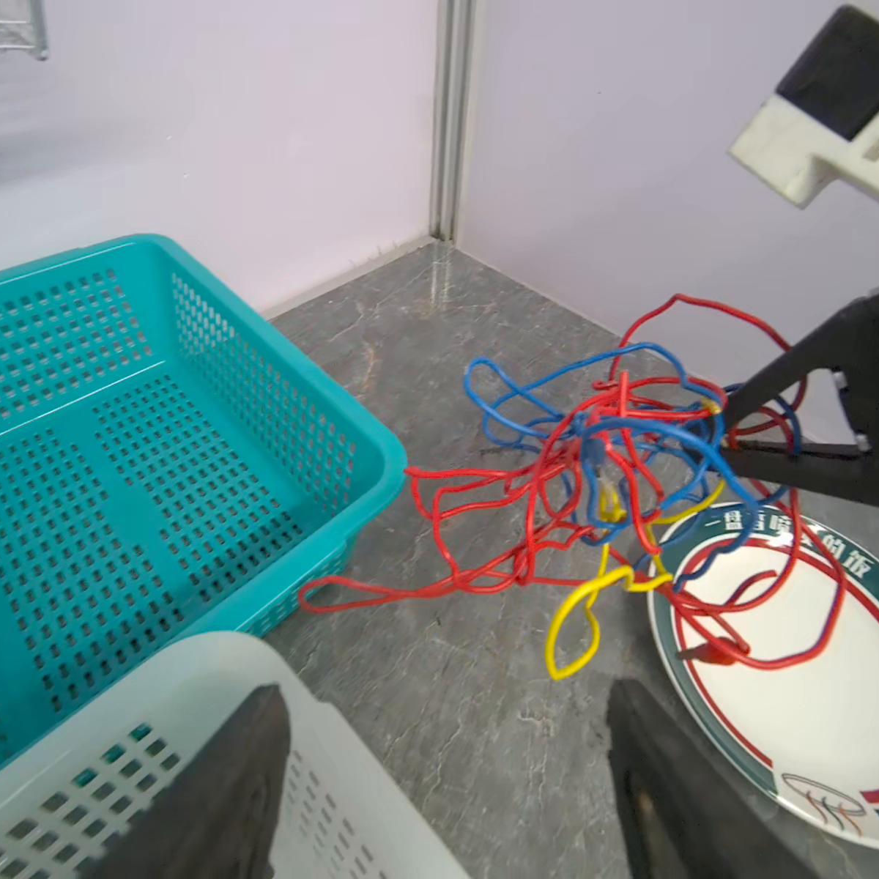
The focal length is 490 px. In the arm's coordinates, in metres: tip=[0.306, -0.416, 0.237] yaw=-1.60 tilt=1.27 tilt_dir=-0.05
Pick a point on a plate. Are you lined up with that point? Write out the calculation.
Plate: at (862, 734)
Spot straight below the gripper: (418, 837)
Error right in the picture ≈ 0.270 m
Error up in the picture ≈ 0.062 m
Picture right, in the arm's axes = (cos(yaw), sin(yaw)) = (cos(-1.60), sin(-1.60)) = (-0.029, -1.000)
Picture up, in the arm's axes = (-sin(yaw), cos(yaw)) = (1.000, -0.029)
Move = error right * picture right + error up * picture up = 0.270 * (-0.029, -1.000) + 0.062 * (1.000, -0.029) = (0.054, -0.272) m
Target = tip + move = (0.306, -0.416) + (0.054, -0.272) = (0.360, -0.688) m
Distance to move = sqrt(0.054^2 + (-0.272)^2) = 0.277 m
Lined up (within 0.02 m)? 0.277 >= 0.02, so no
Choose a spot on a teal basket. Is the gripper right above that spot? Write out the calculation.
Teal basket: at (56, 465)
Spot straight below the gripper: (418, 837)
Error right in the picture ≈ -0.288 m
Error up in the picture ≈ 0.236 m
Picture right, in the arm's axes = (cos(yaw), sin(yaw)) = (cos(-1.60), sin(-1.60)) = (-0.029, -1.000)
Picture up, in the arm's axes = (-sin(yaw), cos(yaw)) = (1.000, -0.029)
Move = error right * picture right + error up * picture up = -0.288 * (-0.029, -1.000) + 0.236 * (1.000, -0.029) = (0.244, 0.281) m
Target = tip + move = (0.306, -0.416) + (0.244, 0.281) = (0.550, -0.135) m
Distance to move = sqrt(0.244^2 + 0.281^2) = 0.372 m
Lined up (within 0.02 m)? 0.372 >= 0.02, so no
